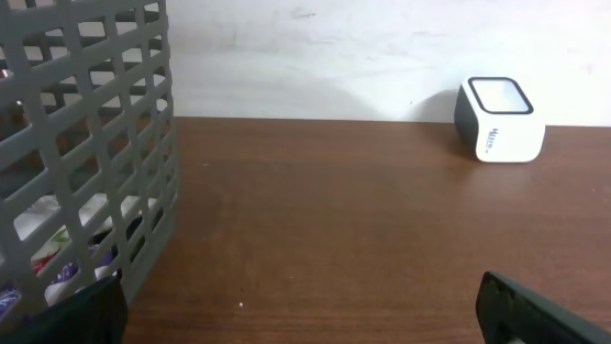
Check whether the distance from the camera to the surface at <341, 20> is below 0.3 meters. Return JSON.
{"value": false}
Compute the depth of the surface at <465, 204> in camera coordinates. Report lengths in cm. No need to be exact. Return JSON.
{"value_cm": 42}
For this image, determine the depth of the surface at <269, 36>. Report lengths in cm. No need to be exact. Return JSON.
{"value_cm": 57}
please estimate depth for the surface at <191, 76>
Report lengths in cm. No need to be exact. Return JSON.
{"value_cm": 61}
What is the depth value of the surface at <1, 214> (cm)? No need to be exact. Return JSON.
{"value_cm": 14}
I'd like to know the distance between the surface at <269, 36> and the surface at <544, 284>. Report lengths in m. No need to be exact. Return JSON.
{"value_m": 0.49}
